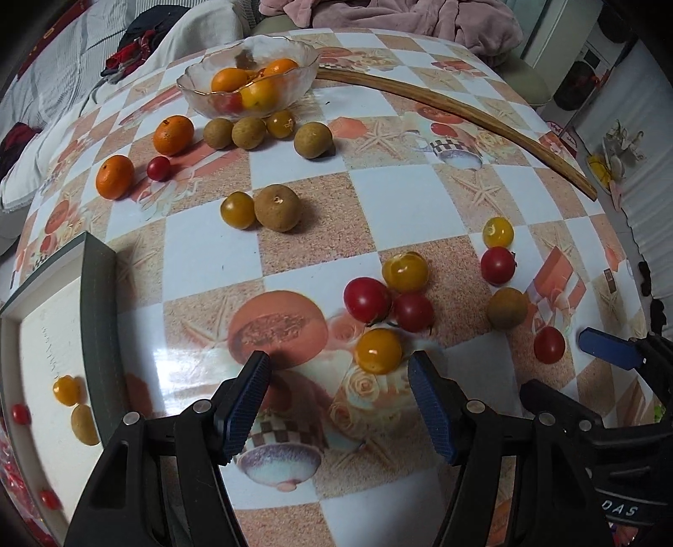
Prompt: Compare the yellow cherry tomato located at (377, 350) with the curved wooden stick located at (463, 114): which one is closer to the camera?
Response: the yellow cherry tomato

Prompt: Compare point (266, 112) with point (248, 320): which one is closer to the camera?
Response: point (248, 320)

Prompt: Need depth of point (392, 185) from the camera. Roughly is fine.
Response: 16 cm

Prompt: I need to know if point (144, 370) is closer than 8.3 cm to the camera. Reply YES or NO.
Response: NO

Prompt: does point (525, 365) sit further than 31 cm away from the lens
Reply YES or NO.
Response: NO

